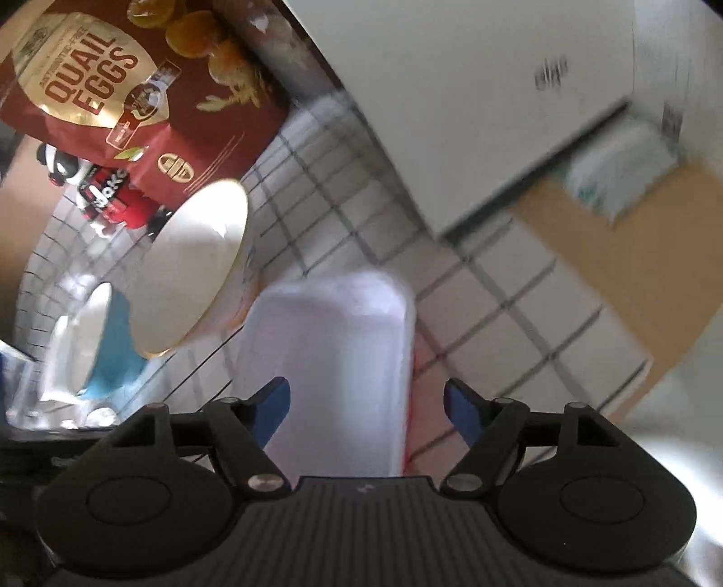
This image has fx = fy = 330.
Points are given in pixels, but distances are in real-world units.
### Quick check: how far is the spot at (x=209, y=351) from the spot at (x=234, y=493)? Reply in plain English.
Roughly 0.231 metres.

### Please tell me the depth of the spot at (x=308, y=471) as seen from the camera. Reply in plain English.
Maybe 0.154 metres.

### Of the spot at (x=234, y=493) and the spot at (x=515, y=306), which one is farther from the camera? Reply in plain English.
The spot at (x=515, y=306), it's more distant.

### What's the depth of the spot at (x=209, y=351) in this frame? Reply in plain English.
0.261 metres.

